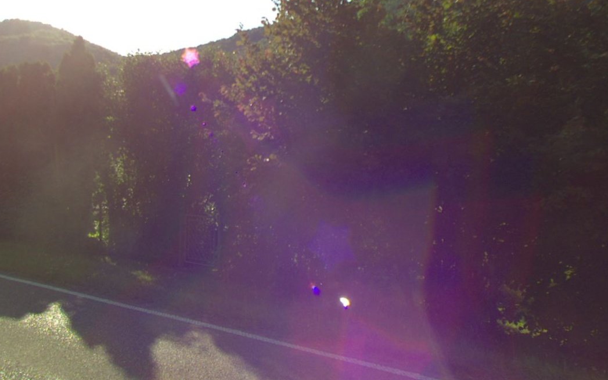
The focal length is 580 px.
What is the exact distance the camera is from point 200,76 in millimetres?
10237

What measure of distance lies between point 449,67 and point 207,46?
15.5 ft

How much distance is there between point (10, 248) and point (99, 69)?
13.8 feet

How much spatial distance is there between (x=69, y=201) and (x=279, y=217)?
21.3 feet

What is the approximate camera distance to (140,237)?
1256cm

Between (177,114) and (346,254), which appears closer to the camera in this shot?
(346,254)

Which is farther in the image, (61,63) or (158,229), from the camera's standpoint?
(61,63)

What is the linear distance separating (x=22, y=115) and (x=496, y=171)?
35.4ft

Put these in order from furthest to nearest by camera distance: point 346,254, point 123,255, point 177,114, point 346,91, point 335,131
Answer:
point 123,255, point 177,114, point 346,254, point 335,131, point 346,91

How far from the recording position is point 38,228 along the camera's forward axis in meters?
13.9

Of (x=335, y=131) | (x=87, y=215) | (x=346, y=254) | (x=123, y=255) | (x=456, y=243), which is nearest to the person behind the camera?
(x=335, y=131)

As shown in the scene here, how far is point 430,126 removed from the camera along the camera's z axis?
24.2 feet

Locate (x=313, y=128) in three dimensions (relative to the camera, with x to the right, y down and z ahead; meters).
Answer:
(0.10, -0.77, 7.43)

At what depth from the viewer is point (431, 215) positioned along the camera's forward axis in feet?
26.7

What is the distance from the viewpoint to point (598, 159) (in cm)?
622

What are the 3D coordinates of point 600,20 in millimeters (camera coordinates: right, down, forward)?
(3114, -1762, 6567)

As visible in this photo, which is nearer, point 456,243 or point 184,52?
point 456,243

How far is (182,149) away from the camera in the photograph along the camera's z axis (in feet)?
33.6

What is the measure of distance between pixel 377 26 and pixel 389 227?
310cm

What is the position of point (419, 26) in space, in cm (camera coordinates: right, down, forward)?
(167, -233, 869)

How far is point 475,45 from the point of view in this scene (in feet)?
25.9

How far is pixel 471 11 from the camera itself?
8.45 meters

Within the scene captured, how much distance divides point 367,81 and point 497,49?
2104 millimetres
